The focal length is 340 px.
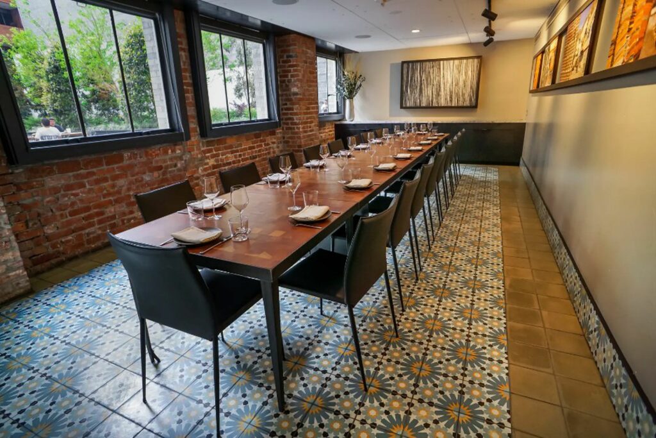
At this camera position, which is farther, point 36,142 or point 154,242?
point 36,142

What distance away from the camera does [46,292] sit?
106 inches

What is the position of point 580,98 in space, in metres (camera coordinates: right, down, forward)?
(2.10, -1.00, 2.81)

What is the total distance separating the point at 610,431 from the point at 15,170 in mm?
4212

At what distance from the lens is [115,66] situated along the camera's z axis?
11.6ft

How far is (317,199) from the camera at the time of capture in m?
2.18

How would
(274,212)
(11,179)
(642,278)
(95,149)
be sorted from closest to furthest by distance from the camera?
(642,278)
(274,212)
(11,179)
(95,149)

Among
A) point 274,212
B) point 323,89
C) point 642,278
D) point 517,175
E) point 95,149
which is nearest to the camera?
point 642,278

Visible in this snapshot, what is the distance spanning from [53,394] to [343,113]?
316 inches

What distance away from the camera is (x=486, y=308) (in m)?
2.36

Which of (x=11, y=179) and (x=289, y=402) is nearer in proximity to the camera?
(x=289, y=402)

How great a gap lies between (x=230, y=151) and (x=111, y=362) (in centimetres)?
359

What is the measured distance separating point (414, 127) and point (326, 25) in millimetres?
2693

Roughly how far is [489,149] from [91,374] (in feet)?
24.7

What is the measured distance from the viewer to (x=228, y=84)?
502 centimetres

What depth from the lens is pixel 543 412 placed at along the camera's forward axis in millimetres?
1571

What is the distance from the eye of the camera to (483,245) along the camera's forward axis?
336 centimetres

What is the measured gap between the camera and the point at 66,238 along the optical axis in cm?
318

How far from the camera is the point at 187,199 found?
246 centimetres

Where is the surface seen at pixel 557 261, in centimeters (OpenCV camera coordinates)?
(202, 37, 299)

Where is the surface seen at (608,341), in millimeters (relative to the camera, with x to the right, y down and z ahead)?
(1413, 617, 1711)

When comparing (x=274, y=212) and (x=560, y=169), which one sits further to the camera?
(x=560, y=169)

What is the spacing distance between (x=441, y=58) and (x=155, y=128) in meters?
6.10
